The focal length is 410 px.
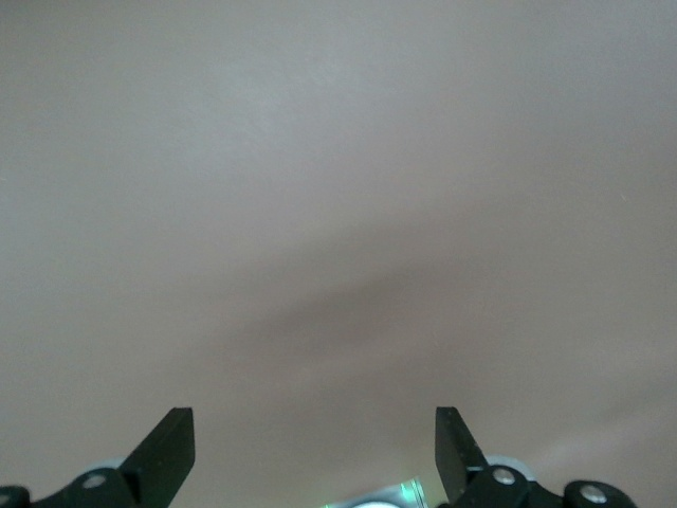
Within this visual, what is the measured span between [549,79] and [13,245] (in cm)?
75.0

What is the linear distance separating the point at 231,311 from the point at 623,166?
1.975ft

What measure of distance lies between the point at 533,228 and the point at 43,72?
2.216 ft

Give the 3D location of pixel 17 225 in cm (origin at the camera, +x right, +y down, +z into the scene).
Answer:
(-42.7, -4.3, 53.4)

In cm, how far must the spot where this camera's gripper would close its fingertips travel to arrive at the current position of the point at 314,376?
47.4

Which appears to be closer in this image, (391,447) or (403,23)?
(403,23)

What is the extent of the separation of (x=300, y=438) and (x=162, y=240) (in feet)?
1.209

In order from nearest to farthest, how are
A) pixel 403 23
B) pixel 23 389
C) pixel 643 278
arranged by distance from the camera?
1. pixel 403 23
2. pixel 23 389
3. pixel 643 278

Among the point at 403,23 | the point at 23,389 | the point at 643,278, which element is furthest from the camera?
the point at 643,278

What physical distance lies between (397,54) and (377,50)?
0.027 metres

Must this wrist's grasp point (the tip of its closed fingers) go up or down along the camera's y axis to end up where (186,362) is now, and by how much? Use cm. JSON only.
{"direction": "down", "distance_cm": 9.0}

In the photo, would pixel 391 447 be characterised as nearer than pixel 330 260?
No

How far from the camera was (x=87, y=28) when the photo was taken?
0.488m

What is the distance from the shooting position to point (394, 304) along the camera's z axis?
606 millimetres

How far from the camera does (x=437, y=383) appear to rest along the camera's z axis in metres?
0.643

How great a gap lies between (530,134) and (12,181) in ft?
2.258

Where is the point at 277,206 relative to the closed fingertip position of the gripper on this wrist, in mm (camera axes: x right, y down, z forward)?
(-77, -132, 393)

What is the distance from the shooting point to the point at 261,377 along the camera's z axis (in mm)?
615

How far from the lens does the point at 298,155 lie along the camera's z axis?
54.3cm

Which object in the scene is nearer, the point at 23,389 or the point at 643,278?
the point at 23,389

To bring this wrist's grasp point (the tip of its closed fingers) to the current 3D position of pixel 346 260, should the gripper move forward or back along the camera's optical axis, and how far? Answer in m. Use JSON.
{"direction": "forward", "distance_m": 0.419}

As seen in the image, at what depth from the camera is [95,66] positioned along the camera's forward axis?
49.8cm

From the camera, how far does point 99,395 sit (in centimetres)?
60.1

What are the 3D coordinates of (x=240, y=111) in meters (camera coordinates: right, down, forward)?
(-0.130, -0.189, 0.524)

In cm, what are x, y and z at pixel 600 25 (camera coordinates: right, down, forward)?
(34.1, -30.7, 53.7)

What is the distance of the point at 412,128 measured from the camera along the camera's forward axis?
0.548 m

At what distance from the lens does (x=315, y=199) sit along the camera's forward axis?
559 mm
